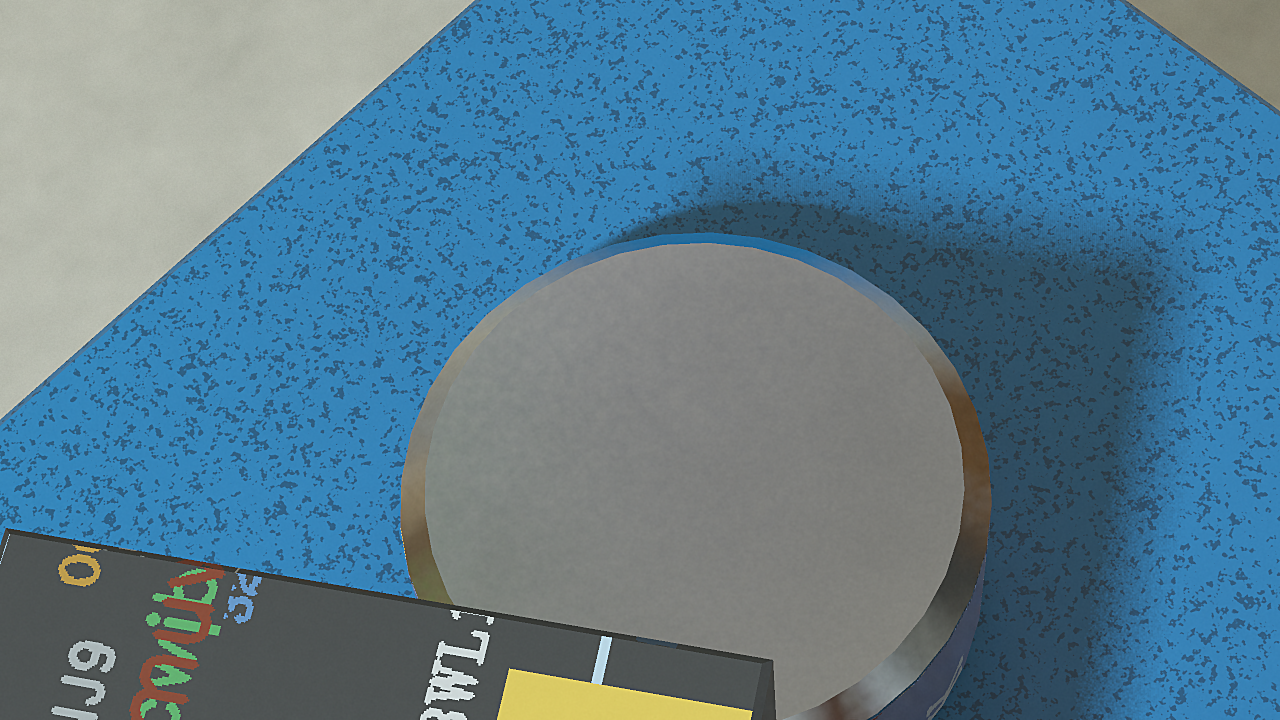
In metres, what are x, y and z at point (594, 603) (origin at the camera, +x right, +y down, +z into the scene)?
(-0.006, 0.034, 0.422)

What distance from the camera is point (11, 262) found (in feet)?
4.920

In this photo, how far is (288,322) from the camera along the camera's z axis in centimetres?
48.5

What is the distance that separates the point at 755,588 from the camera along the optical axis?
1.383ft

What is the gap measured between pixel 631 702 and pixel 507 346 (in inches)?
7.53

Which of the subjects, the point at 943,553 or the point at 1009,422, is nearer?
the point at 943,553

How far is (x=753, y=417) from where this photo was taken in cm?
43.3

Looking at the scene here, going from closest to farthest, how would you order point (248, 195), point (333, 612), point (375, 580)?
point (333, 612), point (375, 580), point (248, 195)

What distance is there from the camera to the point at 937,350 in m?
0.440

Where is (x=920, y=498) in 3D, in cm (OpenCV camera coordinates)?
(4.0, 2.0, 42.6)

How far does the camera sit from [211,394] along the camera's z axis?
1.574 ft

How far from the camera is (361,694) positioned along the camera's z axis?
0.836ft

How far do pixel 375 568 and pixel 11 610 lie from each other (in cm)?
20.5

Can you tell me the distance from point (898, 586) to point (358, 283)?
0.114 meters

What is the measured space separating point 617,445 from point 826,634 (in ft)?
0.137

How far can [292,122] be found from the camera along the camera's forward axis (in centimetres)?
152.7

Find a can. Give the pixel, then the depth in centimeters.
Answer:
[713, 470], 43.0 centimeters

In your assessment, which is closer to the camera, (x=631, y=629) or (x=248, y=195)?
(x=631, y=629)
